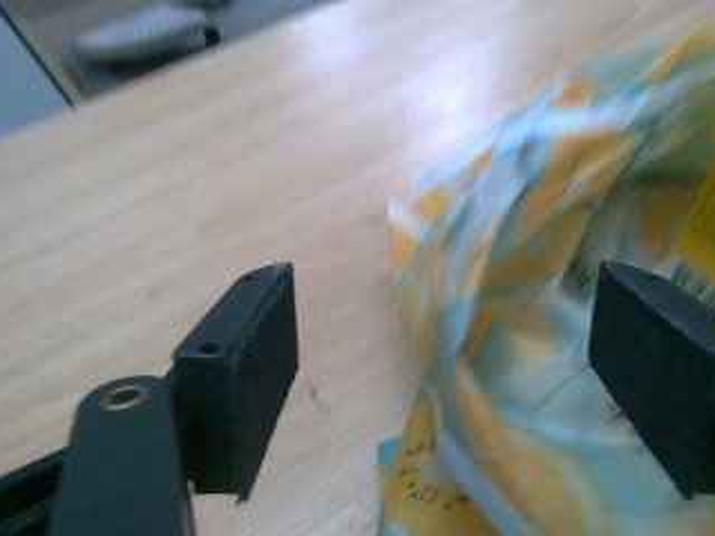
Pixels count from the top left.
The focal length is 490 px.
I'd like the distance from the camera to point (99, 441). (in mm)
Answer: about 61 mm
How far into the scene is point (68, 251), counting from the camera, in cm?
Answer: about 26.4 cm
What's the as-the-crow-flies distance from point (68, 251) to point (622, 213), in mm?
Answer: about 270 mm
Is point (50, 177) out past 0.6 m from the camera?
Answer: nope
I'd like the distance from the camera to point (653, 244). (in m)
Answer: about 0.187 m
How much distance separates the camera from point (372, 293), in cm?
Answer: about 21.3 cm
